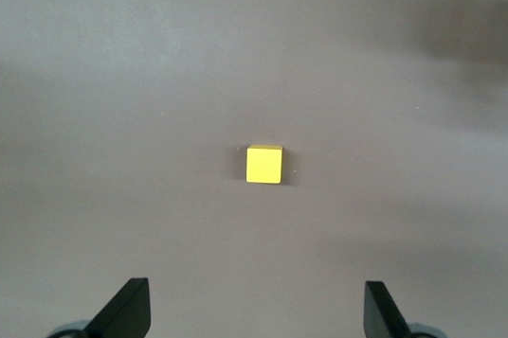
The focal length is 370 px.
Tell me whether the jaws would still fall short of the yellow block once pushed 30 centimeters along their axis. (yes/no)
Yes
